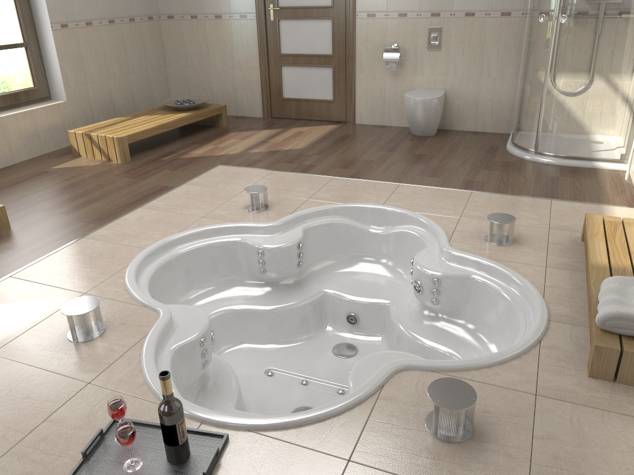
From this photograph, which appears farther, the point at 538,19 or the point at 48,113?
the point at 48,113

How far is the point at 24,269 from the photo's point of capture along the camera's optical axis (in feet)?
9.31

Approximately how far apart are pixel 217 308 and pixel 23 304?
1.03 metres

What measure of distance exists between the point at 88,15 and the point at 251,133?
1848 mm

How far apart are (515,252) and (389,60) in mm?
2860

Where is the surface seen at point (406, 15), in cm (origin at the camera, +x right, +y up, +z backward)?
(82, 205, -505)

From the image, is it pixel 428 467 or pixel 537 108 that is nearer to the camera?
pixel 428 467

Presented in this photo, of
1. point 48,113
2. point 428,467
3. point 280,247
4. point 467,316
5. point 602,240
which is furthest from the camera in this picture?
point 48,113

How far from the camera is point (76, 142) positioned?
4.74 meters

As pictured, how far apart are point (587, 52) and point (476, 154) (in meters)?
1.08

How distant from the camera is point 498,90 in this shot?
5.00 metres

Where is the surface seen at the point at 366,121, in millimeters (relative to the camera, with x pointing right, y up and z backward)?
(508, 1184, -5600)

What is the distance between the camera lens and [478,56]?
16.3ft

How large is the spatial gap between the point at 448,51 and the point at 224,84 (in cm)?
246

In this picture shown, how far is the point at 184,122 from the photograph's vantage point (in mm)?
5121

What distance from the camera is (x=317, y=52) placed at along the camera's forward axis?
5.55 metres

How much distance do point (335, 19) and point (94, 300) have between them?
403 centimetres

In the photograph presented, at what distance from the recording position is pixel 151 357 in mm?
2094

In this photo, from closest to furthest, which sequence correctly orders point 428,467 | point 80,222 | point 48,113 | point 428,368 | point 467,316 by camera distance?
point 428,467
point 428,368
point 467,316
point 80,222
point 48,113

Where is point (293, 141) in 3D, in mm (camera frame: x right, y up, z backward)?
(-220, 889, -5070)

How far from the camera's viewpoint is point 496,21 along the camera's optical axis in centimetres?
479

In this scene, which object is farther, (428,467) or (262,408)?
(262,408)

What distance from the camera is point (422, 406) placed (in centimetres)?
184
